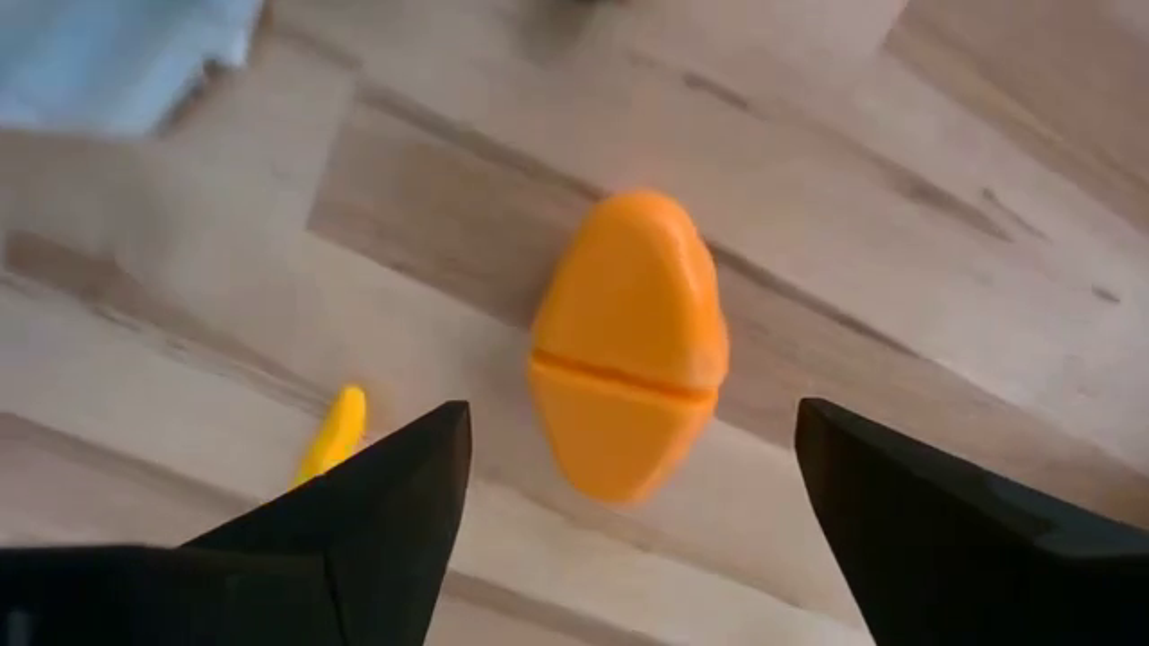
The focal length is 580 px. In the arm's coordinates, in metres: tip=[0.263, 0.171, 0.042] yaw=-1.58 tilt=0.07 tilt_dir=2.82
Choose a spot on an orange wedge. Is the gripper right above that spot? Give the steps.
Orange wedge: at (627, 350)
Going straight down, the gripper lands at: (637, 381)
Error right in the image ≈ -0.002 m
Error up in the image ≈ 0.007 m
Image right, in the arm's axes = (cos(yaw), sin(yaw)) = (cos(-1.58), sin(-1.58)) = (-0.009, -1.000)
Image up, in the arm's axes = (-sin(yaw), cos(yaw)) = (1.000, -0.009)
Move = error right × image right + error up × image up = -0.002 × (-0.009, -1.000) + 0.007 × (1.000, -0.009) = (0.007, 0.002) m
Goal = tip + move = (0.263, 0.171) + (0.007, 0.002) = (0.270, 0.173) m
Distance to move = √(0.007² + 0.002²) = 0.007 m
Lined up (within 0.02 m)? 0.007 < 0.02, so yes
